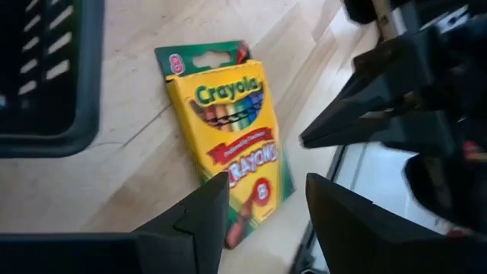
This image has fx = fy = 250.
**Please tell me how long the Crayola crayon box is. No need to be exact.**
around 4 inches

